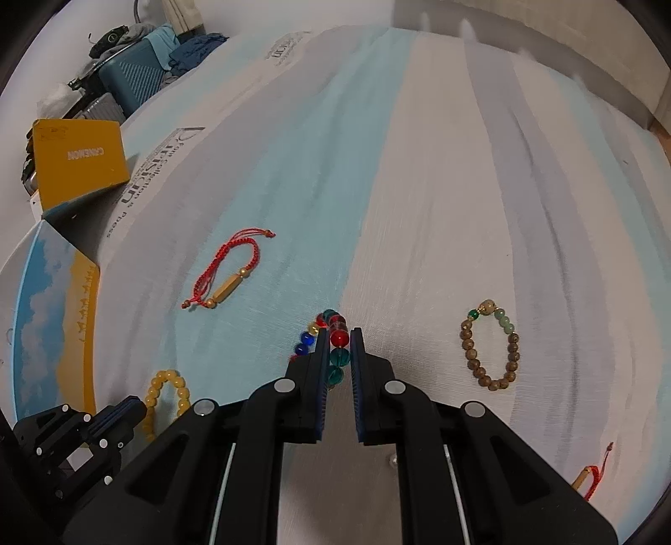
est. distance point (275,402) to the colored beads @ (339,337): 6cm
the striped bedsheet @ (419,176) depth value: 26cm
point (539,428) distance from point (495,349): 8cm
